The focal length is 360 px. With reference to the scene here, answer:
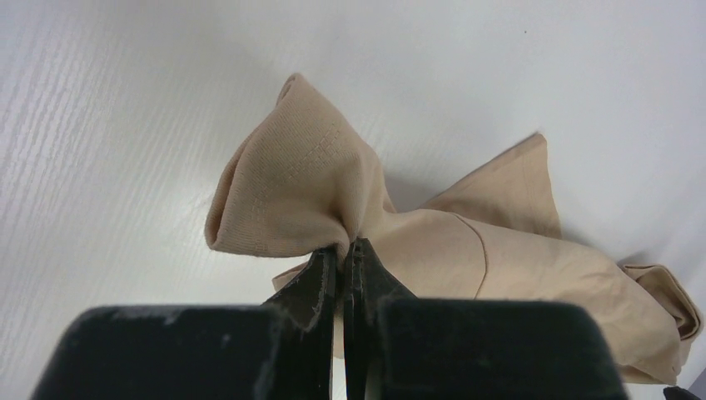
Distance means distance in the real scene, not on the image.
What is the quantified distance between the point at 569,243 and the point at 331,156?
276mm

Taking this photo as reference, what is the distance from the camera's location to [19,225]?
0.598ft

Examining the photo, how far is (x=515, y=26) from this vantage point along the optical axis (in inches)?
9.35

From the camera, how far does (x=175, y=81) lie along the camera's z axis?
183mm

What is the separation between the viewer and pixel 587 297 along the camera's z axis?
1.106 ft

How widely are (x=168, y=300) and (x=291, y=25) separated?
0.180m

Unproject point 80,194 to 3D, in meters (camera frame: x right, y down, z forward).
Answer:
(-0.143, -0.003, 0.187)

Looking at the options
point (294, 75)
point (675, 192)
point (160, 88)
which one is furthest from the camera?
point (675, 192)

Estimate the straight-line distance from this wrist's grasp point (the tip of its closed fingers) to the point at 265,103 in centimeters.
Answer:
10.1

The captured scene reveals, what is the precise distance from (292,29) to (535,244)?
244 mm

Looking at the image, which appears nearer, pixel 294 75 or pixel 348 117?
pixel 294 75

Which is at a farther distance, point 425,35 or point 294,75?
point 425,35

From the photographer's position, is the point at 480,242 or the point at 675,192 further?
the point at 675,192

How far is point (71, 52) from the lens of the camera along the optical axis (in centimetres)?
16.4

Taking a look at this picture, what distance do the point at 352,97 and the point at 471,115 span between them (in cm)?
8.9

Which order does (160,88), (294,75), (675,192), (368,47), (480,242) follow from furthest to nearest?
1. (675,192)
2. (480,242)
3. (368,47)
4. (160,88)
5. (294,75)

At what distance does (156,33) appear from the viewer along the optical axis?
17.3cm

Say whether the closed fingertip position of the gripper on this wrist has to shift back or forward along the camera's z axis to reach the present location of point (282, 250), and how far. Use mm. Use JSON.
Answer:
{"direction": "back", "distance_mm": 21}

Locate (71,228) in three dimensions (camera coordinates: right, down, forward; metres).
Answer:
(-0.151, 0.015, 0.191)

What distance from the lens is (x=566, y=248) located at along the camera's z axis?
0.311m

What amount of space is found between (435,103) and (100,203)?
0.206m

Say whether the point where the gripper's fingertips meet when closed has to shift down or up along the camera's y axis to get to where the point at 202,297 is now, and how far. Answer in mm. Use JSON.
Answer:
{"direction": "down", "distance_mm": 44}

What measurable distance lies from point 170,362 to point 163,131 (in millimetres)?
187

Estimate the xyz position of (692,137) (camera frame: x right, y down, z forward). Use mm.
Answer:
(329, -61, 345)

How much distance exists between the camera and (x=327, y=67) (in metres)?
0.206

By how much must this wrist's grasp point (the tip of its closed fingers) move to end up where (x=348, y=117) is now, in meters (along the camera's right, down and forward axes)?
(0.000, -0.070, 0.071)

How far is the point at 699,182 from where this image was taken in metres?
0.376
